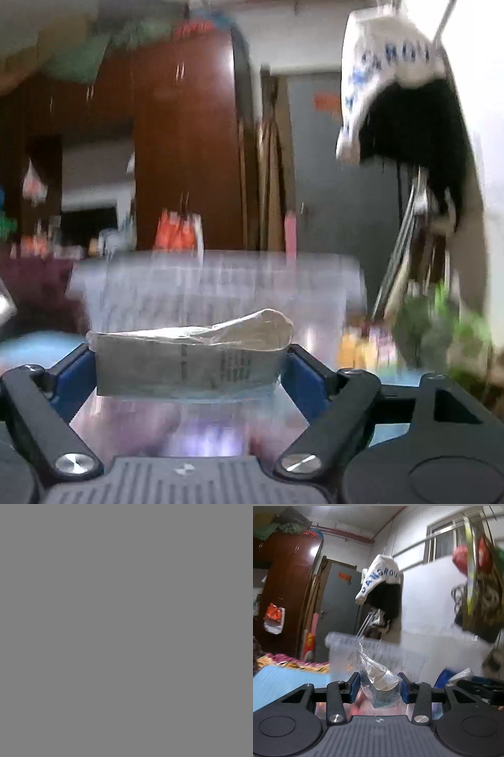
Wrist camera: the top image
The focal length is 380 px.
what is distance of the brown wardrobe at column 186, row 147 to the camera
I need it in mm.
Estimated at 2566 millimetres.
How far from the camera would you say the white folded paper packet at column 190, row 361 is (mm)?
Close to 119 millimetres.
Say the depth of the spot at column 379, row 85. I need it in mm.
Its depth is about 1138 millimetres.
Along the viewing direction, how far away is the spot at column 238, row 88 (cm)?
Maybe 252.5 centimetres.
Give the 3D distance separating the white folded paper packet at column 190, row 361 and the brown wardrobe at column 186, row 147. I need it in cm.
I'd say 259.7 centimetres.
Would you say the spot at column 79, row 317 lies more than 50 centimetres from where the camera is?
Yep.
